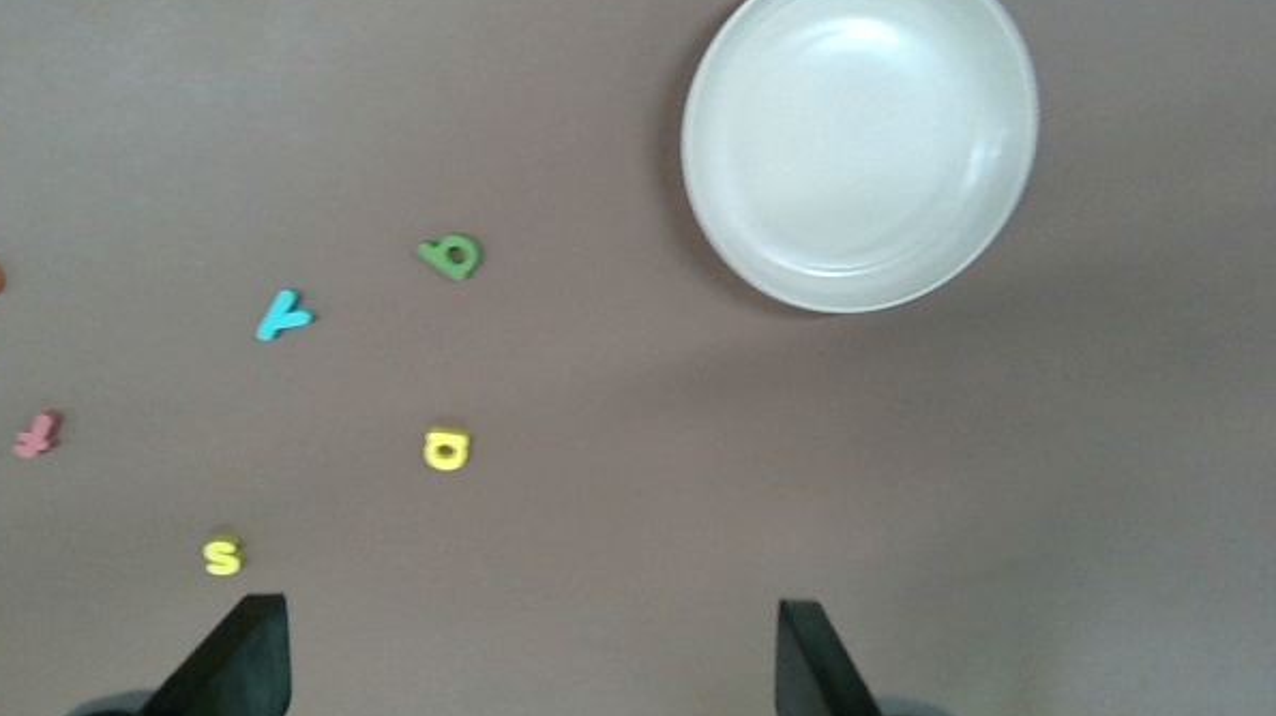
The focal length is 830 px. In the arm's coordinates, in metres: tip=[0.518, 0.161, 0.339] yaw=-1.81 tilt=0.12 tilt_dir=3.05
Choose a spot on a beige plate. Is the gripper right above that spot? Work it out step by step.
Beige plate: pixel (863, 129)
Spot straight below the gripper: (561, 283)
Offset right in the picture ≈ 0.176 m
Offset up in the picture ≈ 0.089 m
Picture right, in the arm's axes = (cos(yaw), sin(yaw)) = (cos(-1.81), sin(-1.81)) = (-0.237, -0.972)
Picture up, in the arm's axes = (-sin(yaw), cos(yaw)) = (0.972, -0.237)
Move = offset right × picture right + offset up × picture up = 0.176 × (-0.237, -0.972) + 0.089 × (0.972, -0.237) = (0.045, -0.192) m
Target = tip + move = (0.518, 0.161) + (0.045, -0.192) = (0.563, -0.031) m
Length of the move = √(0.045² + (-0.192)²) = 0.197 m
Lined up (within 0.02 m)? 0.197 ≥ 0.02, so no
